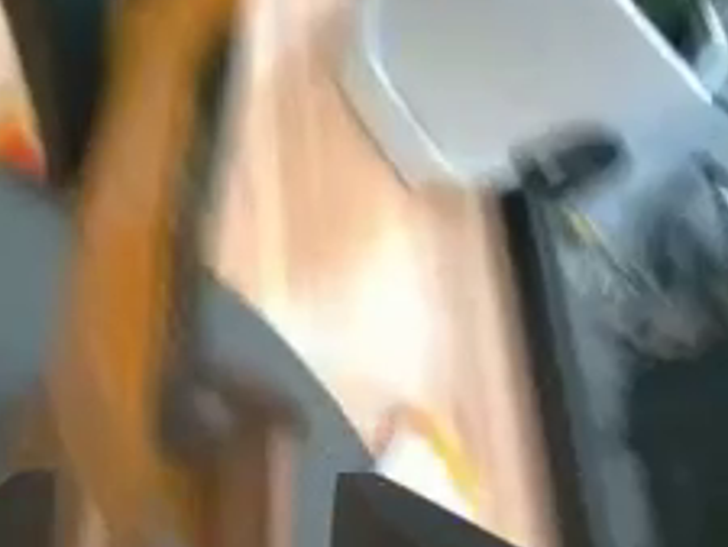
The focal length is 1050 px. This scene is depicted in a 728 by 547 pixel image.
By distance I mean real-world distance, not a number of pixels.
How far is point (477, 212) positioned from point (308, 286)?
174 mm

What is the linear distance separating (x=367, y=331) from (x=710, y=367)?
2133 millimetres

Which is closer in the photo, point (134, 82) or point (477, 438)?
point (134, 82)

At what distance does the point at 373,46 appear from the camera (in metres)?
0.56

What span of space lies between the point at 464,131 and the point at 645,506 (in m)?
2.02

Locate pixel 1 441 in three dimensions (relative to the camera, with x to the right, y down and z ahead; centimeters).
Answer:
(-11.4, 5.3, 31.5)

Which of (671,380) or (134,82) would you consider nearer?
(134,82)

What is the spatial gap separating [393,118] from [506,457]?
17.8 centimetres

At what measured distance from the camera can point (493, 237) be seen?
621 mm

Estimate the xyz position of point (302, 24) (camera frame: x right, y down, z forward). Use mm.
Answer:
(-35, -129, 561)

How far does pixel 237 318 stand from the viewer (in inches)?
16.76

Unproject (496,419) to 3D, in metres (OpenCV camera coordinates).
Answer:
(0.062, 0.073, 0.548)

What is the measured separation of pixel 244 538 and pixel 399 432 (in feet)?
0.51

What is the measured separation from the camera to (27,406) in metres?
0.32

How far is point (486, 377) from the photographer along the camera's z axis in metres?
0.56

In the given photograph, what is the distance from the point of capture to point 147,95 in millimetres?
140

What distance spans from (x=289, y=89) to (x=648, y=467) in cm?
209.2

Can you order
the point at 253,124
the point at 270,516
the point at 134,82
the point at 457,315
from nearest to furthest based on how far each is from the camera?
the point at 134,82
the point at 270,516
the point at 253,124
the point at 457,315

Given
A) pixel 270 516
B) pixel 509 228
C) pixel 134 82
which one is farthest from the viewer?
pixel 509 228

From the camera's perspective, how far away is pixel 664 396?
2.51m

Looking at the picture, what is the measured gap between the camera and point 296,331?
0.45 metres

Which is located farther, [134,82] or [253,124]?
[253,124]

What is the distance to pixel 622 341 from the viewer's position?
2.75m
